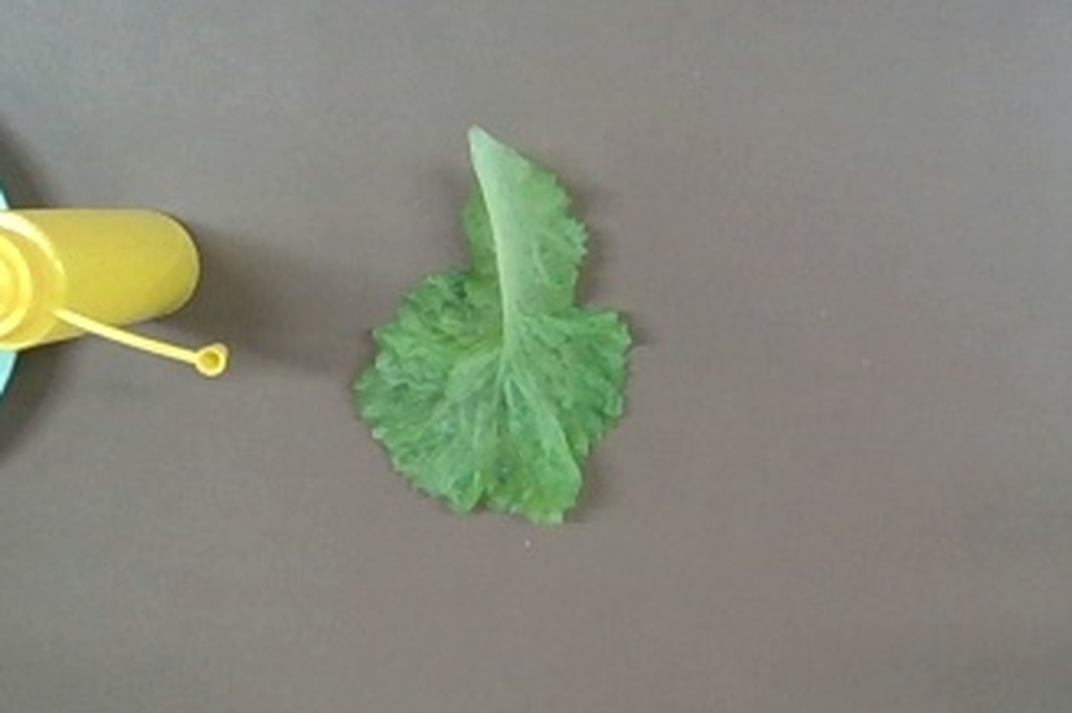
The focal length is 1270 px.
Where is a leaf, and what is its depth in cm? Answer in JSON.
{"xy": [491, 384], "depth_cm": 56.1}
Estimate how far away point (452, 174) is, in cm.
55.8
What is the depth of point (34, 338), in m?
0.433
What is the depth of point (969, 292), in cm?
56.6
